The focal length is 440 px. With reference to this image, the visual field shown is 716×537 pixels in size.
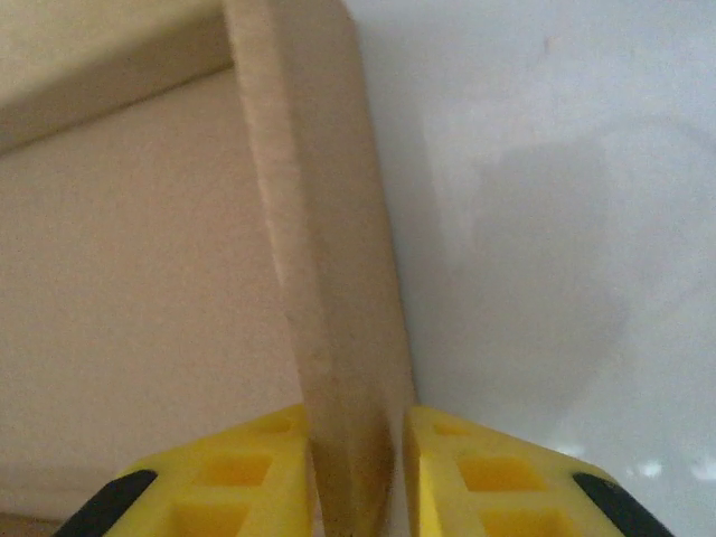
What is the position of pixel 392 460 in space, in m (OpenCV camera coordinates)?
(0.008, 0.040, 0.091)

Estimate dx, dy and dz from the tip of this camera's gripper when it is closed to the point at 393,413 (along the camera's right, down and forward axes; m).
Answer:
(0.007, -0.002, 0.002)

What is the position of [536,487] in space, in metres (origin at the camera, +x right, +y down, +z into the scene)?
(0.026, 0.032, 0.063)

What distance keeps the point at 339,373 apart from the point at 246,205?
0.236ft

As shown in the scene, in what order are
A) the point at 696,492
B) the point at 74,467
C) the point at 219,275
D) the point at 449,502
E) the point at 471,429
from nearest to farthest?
the point at 449,502, the point at 471,429, the point at 696,492, the point at 219,275, the point at 74,467

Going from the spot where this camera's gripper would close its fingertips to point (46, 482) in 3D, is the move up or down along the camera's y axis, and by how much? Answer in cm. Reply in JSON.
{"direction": "down", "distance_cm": 5.9}

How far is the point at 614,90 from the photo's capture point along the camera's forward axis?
9.5 centimetres

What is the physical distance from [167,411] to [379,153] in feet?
0.38

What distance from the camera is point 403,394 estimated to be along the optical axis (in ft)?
0.35

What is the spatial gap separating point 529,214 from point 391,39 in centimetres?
5.5

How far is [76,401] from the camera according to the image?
17.0 cm

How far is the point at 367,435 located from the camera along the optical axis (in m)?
0.08

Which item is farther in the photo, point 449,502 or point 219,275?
point 219,275

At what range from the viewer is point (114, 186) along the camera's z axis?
0.461 ft

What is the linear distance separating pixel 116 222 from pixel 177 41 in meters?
0.07

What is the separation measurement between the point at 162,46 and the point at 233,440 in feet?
0.28

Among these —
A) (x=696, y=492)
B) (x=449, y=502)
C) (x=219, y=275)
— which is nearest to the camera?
(x=449, y=502)

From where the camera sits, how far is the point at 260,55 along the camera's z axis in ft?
0.21

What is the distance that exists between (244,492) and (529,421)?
81mm

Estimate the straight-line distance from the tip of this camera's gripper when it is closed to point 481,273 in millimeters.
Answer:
48

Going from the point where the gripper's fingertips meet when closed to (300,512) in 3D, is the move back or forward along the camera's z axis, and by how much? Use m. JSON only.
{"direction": "back", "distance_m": 0.024}

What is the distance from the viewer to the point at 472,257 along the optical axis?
111 mm

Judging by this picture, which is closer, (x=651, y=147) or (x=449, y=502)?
(x=449, y=502)

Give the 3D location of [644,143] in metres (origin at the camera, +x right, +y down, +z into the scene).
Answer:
(0.063, -0.027, 0.094)

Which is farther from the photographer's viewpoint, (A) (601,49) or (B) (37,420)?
(B) (37,420)

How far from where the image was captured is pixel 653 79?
92 mm

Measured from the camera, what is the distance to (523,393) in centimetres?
11.2
